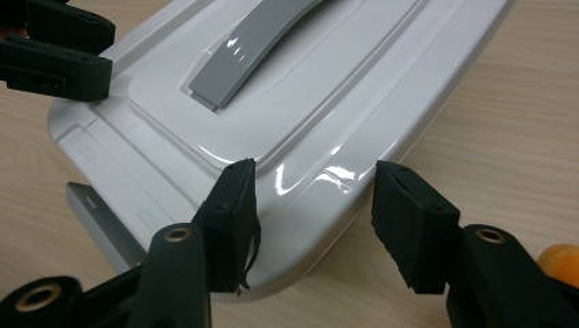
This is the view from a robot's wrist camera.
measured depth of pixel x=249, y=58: 0.13m
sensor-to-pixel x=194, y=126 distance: 0.12m
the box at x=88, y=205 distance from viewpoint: 0.14m
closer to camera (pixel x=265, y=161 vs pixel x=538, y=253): pixel x=265, y=161
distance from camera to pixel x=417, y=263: 0.07m
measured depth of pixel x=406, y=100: 0.10m
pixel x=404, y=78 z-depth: 0.11m
